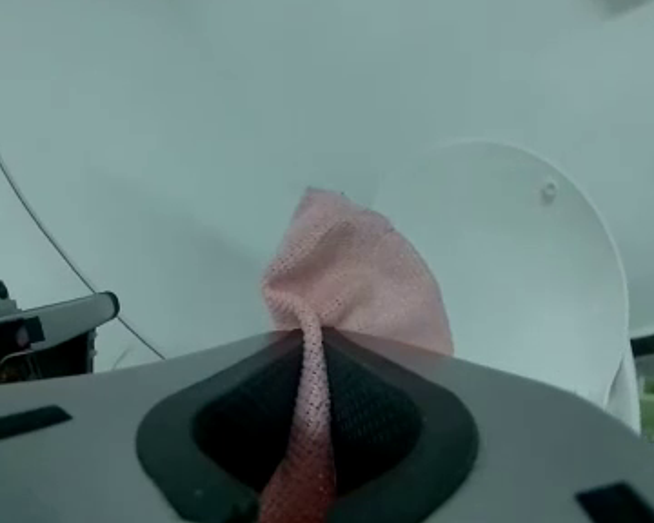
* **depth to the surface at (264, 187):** 95.7 centimeters
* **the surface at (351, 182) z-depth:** 83.1 centimeters
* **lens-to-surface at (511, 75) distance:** 41.7 centimeters
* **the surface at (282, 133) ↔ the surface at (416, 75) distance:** 49.8 centimeters
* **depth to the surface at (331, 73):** 62.8 centimeters
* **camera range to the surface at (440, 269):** 41.1 centimeters
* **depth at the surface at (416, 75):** 52.3 centimeters
